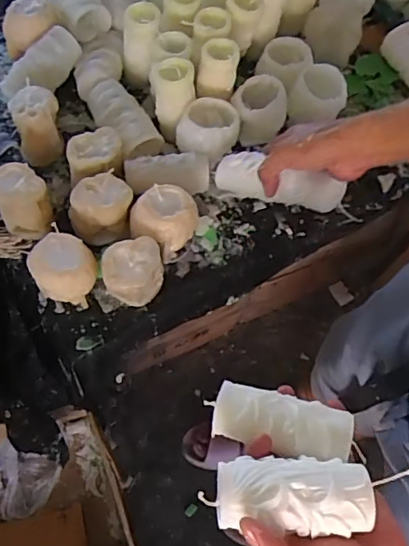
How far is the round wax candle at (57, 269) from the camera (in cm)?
62.9
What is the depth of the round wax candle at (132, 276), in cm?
62.6
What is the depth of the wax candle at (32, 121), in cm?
74.2
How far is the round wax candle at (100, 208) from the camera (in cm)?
66.4
